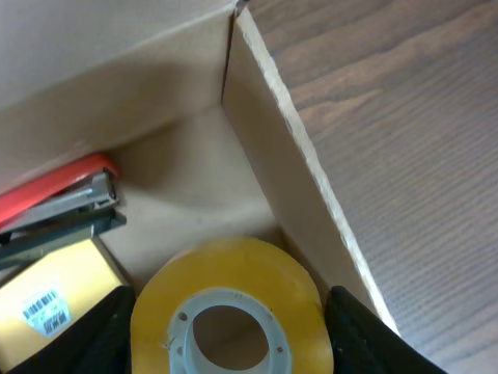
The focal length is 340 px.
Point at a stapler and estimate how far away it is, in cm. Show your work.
Location: (57, 211)
Edge pixels: (12, 190), (40, 257)
Size in the image = √((40 − 12)² + (257 − 190)²) = 73 px
Physical size ≈ 3.7 cm
Distance = focal length × physical size ÷ size in the image = 340 × 3.7 ÷ 73 = 17.2 cm
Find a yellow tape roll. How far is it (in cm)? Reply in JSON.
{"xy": [238, 265], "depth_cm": 7.9}
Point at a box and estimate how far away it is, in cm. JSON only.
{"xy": [180, 105], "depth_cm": 17.5}
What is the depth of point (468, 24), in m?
0.217
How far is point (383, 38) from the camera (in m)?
0.214
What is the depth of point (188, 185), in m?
0.201
